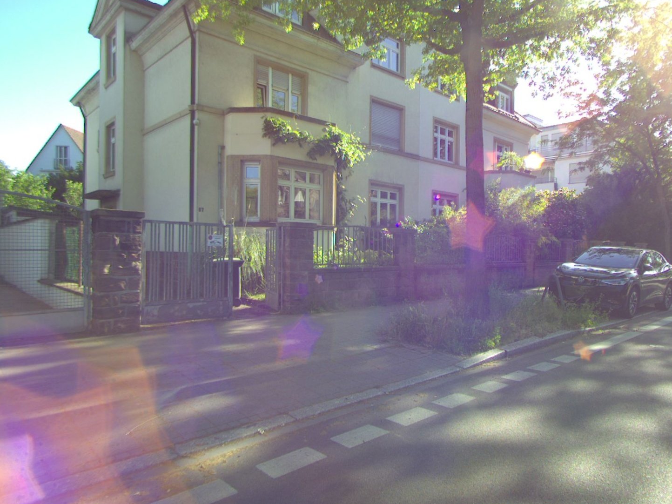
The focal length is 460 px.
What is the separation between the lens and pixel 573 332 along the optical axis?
816cm

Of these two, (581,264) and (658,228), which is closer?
(581,264)

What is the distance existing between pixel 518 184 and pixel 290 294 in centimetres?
1745

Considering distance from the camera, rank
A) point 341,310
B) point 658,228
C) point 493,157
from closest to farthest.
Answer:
point 341,310
point 493,157
point 658,228

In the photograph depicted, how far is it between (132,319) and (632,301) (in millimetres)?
10322

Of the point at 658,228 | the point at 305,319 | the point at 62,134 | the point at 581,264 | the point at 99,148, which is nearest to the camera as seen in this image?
the point at 305,319

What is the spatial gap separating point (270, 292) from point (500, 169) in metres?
16.6

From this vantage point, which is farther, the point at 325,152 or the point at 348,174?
the point at 348,174

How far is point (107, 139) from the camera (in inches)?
692

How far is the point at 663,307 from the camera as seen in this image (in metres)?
12.2

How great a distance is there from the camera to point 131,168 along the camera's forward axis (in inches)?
637

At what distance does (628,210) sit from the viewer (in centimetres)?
2529

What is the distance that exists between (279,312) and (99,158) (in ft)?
42.2

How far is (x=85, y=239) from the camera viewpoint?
7010 millimetres

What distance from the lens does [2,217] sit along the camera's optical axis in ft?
60.8

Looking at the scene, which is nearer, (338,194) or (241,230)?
(241,230)

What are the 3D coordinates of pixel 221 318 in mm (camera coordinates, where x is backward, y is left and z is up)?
(-8402, 2055, -1155)

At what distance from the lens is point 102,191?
1594 centimetres

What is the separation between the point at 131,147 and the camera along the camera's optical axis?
16.2 meters

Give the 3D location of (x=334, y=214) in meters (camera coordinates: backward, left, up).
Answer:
(-15.37, 0.05, 1.19)

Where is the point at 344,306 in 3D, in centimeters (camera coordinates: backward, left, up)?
(-984, -18, -112)

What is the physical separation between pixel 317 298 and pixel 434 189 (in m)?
12.4

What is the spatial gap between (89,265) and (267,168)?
7026 mm
